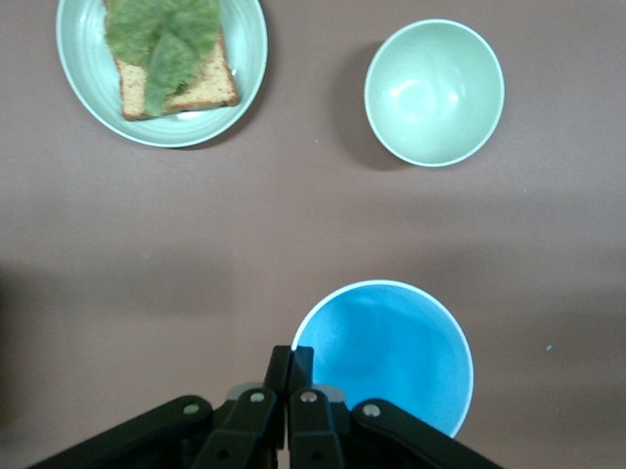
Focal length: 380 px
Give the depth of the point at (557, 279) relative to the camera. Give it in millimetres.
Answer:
454
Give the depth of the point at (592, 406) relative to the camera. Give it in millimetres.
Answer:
484
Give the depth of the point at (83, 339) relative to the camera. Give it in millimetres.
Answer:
432
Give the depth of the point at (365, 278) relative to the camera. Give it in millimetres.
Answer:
440
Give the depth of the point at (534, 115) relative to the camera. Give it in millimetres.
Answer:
421
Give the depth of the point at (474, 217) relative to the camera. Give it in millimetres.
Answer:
436
